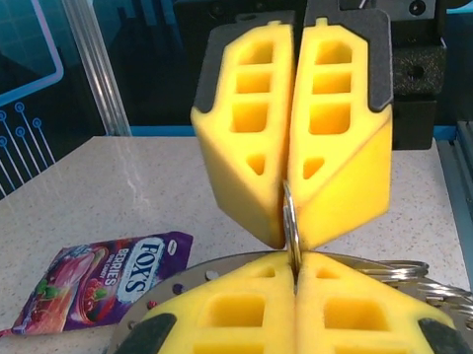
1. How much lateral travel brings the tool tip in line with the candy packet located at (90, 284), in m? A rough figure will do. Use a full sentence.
The left-right offset of the candy packet located at (90, 284) with respect to the end effector is 0.21 m left.
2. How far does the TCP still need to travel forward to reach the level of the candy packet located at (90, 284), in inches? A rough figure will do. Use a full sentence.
Counting only the direction the gripper points, the candy packet located at (90, 284) is ahead of the jaw tips by 8 in.
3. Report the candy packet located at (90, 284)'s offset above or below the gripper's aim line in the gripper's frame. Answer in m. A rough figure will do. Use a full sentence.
The up/down move of the end effector in its own frame that lines it up with the candy packet located at (90, 284) is 0.24 m down.
